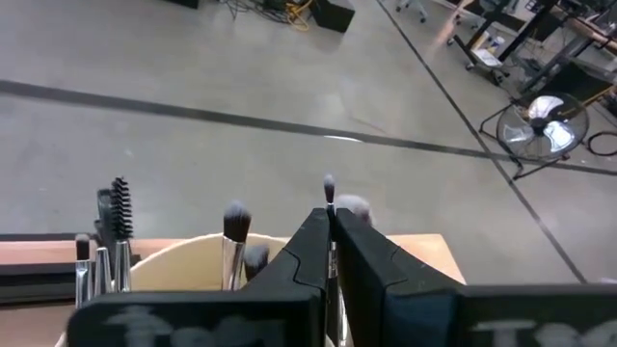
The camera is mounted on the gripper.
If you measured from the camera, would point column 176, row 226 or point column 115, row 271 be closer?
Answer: Point column 115, row 271 is in front.
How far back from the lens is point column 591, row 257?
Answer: That's 6.7 ft.
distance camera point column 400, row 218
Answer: I'd estimate 5.3 ft.
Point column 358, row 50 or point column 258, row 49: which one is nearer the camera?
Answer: Point column 258, row 49.
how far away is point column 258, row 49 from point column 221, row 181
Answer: Looks like 3.8 ft.
